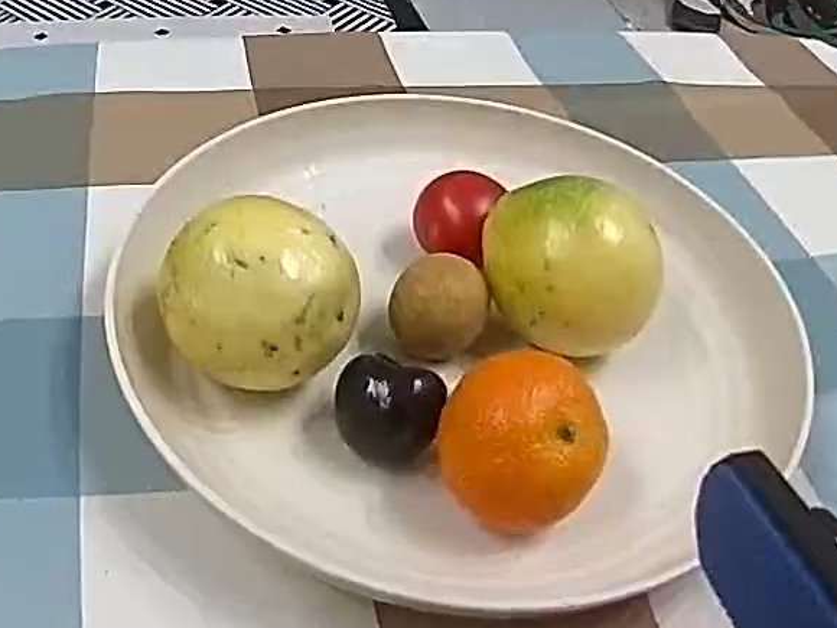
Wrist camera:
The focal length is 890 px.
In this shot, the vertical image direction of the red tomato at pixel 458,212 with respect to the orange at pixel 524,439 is up.
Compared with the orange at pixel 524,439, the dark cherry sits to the left in the photo.
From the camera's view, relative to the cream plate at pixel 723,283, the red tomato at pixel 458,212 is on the left.
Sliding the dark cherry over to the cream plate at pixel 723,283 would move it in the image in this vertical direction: up.
